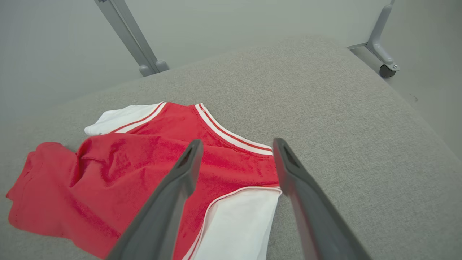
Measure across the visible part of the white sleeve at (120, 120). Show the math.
Real span ≈ 12.9 cm
Edge pixels: (84, 129), (160, 111)
Span in the image = √((160 − 84)² + (129 − 111)²) = 78 px
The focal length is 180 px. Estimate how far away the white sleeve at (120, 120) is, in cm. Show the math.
Distance from the camera = focal length × real span ÷ span in the image = 180 × 12.9 ÷ 78 = 29.8 cm
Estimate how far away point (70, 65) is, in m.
0.615
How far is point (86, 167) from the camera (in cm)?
25.2
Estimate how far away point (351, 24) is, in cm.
72.5
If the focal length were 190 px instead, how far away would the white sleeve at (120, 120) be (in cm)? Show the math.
Distance from the camera = focal length × real span ÷ span in the image = 190 × 12.9 ÷ 78 = 31.4 cm
